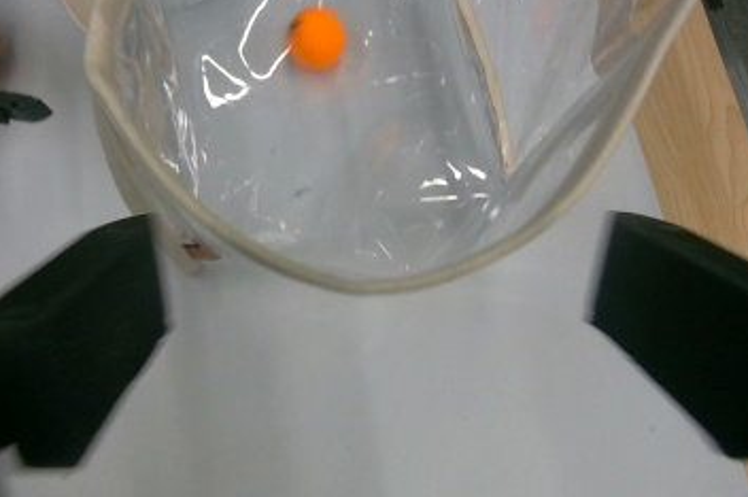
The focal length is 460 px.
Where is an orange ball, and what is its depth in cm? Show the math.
Position in the image: (317, 37)
Edge pixels: (290, 38), (345, 38)
Span in the image = 345 - 290 = 55 px
True span ~ 3.9 cm
Distance from the camera = focal length * true span / span in the image = 460 * 3.9 / 55 = 32.6 cm
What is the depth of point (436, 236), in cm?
32.0
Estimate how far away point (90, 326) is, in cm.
6.8
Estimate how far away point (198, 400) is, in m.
0.300
